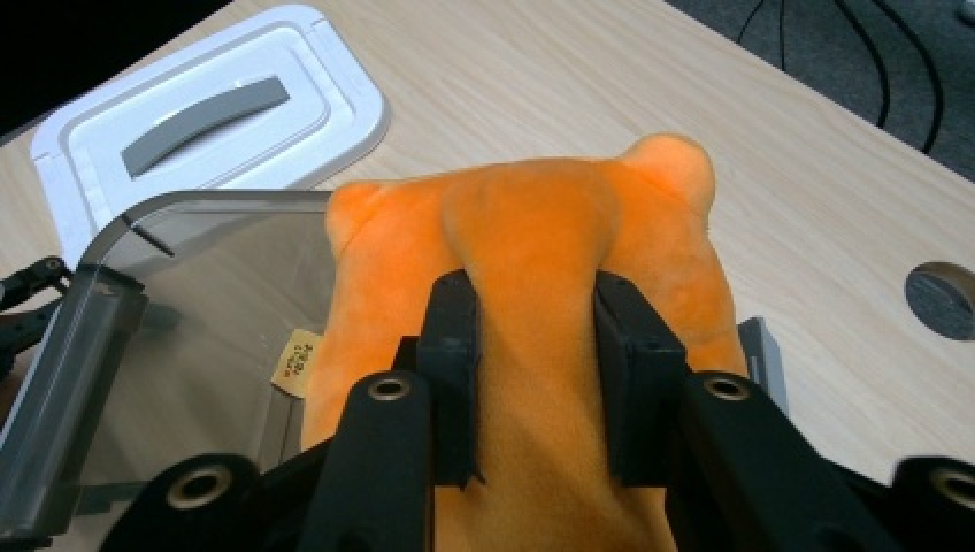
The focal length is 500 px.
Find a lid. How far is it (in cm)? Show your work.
Location: (212, 109)
Opposite edges: (51, 209), (358, 66)
Apparent size = √((358 − 51)² + (209 − 66)²) = 339 px
Actual size ≈ 23.8 cm
Depth = focal length × actual size / apparent size = 500 × 23.8 / 339 = 35.1 cm
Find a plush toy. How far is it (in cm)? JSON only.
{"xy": [539, 265], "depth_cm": 9.6}
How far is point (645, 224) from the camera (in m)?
0.123
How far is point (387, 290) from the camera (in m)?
0.120
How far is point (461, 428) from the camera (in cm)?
7.7
